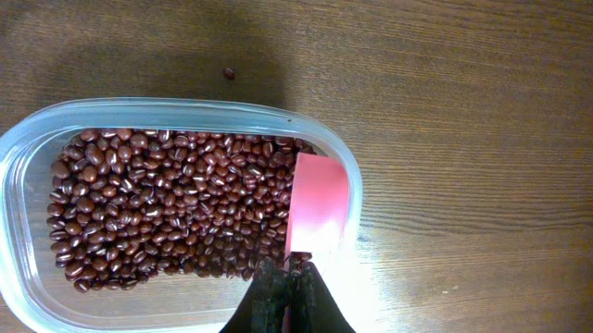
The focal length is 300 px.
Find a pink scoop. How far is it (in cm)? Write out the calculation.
Location: (318, 216)
Edges: (313, 253), (325, 157)
Size in the image = sqrt((325 - 313)**2 + (253 - 157)**2) = 97 px
Physical size ~ 4.6 cm
Depth = focal length * physical size / size in the image = 300 * 4.6 / 97 = 14.2 cm
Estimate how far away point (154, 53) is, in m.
0.18
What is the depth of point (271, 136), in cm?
15.7
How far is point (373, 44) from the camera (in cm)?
20.7
